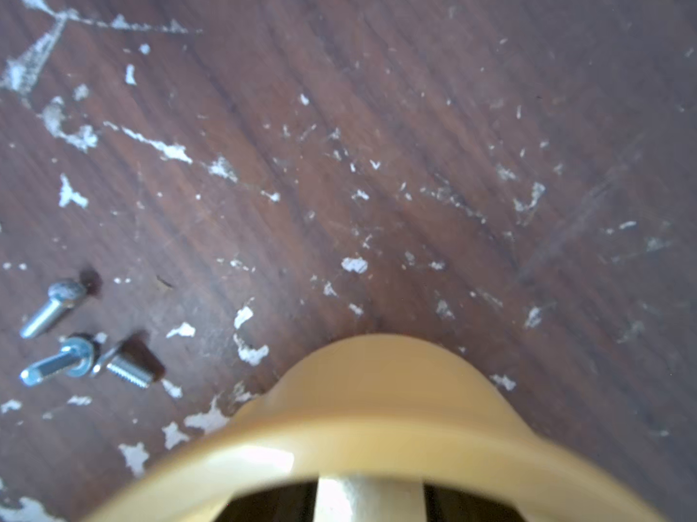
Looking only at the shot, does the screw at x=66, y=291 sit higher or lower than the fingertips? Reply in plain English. The screw at x=66, y=291 is higher in the shot.
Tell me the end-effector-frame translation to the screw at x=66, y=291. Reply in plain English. Move 9.4 centimeters to the left, 2.6 centimeters up and 1.9 centimeters forward.
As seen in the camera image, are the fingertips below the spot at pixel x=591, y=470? No.
